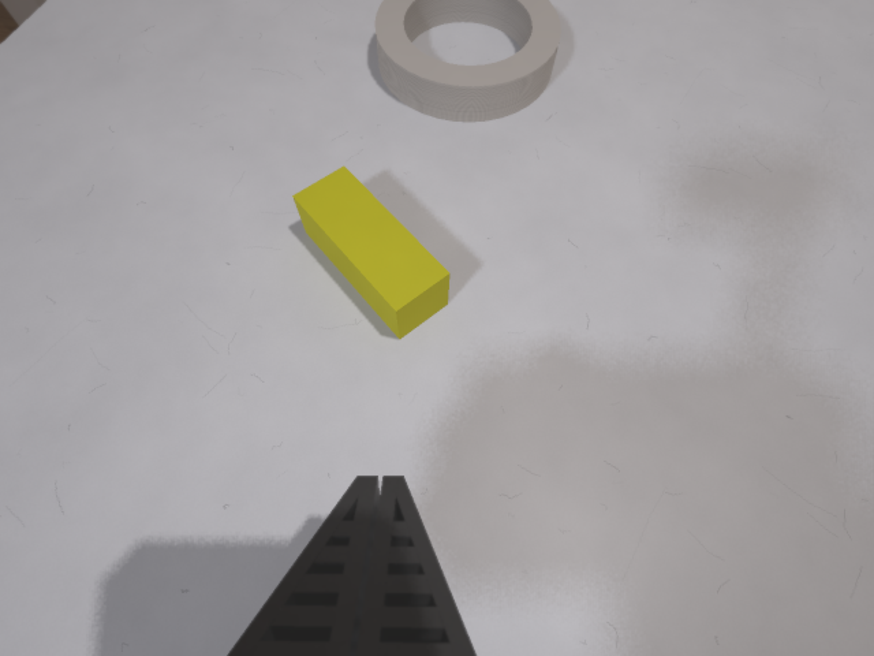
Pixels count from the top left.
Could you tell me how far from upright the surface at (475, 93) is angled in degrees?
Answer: 1°
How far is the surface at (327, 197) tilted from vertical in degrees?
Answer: 90°
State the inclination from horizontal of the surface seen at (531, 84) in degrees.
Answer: 90°
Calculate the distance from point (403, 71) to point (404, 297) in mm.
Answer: 148 mm
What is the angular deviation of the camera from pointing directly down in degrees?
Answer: 26°
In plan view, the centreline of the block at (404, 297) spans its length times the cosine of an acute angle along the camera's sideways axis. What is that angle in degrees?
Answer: 50°
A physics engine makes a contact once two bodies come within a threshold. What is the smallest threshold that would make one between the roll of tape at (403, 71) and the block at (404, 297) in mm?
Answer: 77 mm
